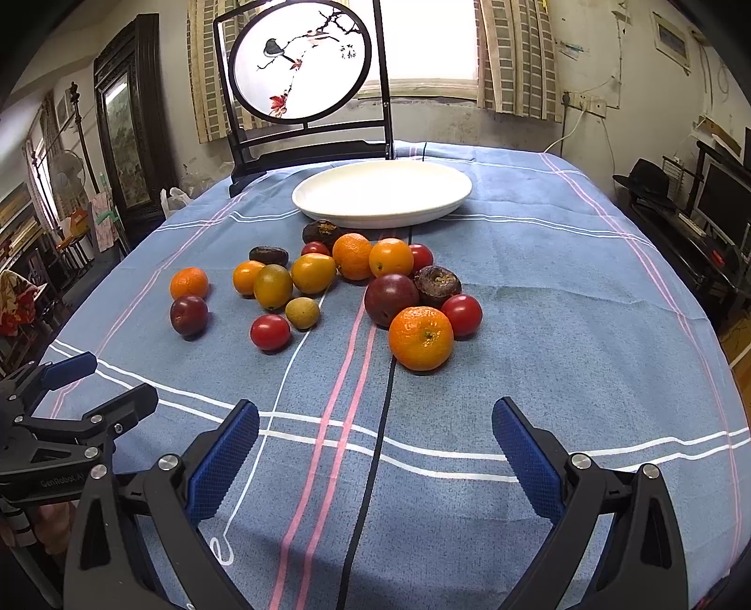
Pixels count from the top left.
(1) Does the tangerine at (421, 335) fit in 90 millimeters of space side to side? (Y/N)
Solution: Y.
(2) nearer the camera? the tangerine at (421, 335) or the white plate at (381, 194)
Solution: Of the tangerine at (421, 335) and the white plate at (381, 194), the lower depth value goes to the tangerine.
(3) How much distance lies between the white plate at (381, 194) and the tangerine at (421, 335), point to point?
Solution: A straight line from the white plate at (381, 194) to the tangerine at (421, 335) would be 30.9 centimeters long.
